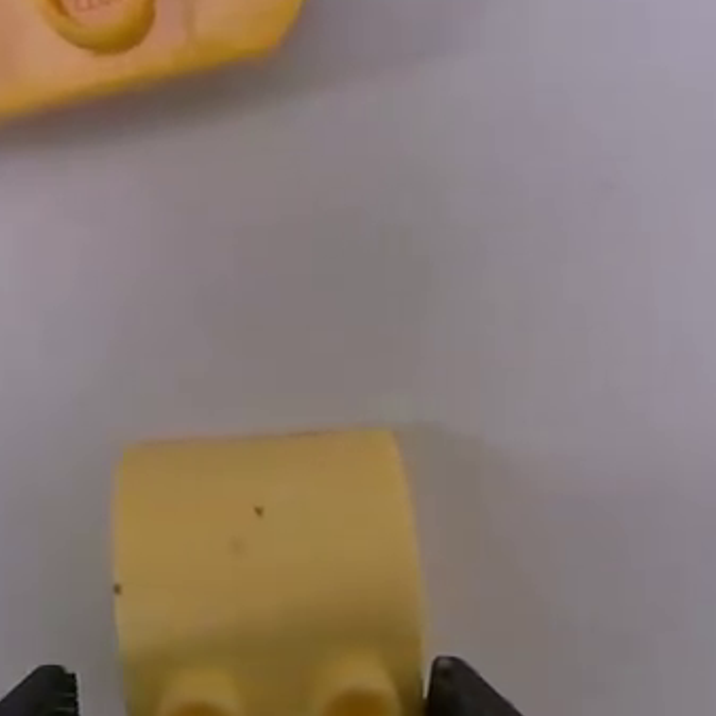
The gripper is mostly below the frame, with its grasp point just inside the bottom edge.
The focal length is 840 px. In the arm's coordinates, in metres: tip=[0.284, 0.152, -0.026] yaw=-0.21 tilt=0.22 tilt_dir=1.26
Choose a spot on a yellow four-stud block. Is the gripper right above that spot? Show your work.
Yellow four-stud block: at (268, 595)
Spot straight below the gripper: (250, 708)
Offset right in the picture: about 0.003 m
Offset up in the picture: about 0.017 m
Picture right, in the arm's axes = (cos(yaw), sin(yaw)) = (cos(-0.21), sin(-0.21)) = (0.978, -0.208)
Picture up, in the arm's axes = (-sin(yaw), cos(yaw)) = (0.208, 0.978)
Move = offset right * picture right + offset up * picture up = 0.003 * (0.978, -0.208) + 0.017 * (0.208, 0.978) = (0.006, 0.016) m
Goal = tip + move = (0.284, 0.152) + (0.006, 0.016) = (0.290, 0.168) m
Length of the move = sqrt(0.006^2 + 0.016^2) = 0.017 m
Lined up (within 0.02 m)? 0.017 < 0.02, so yes
